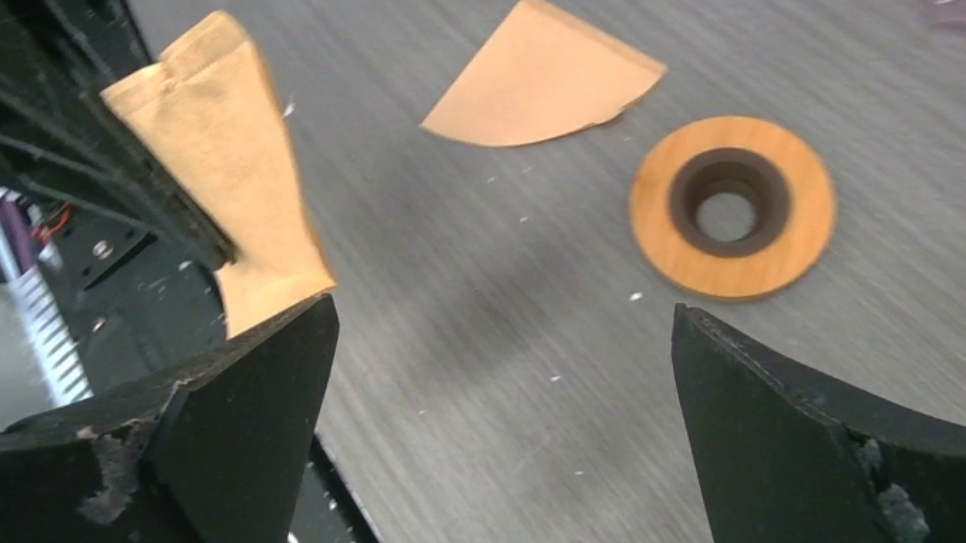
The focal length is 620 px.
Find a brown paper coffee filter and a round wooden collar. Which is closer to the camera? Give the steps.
Brown paper coffee filter: at (552, 79), depth: about 39.3 cm
Round wooden collar: at (729, 155), depth: about 32.4 cm
Comparison: 32.4 < 39.3
Answer: round wooden collar
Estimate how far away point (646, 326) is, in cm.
33.1
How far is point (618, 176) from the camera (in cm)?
36.2
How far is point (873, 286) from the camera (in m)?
0.309
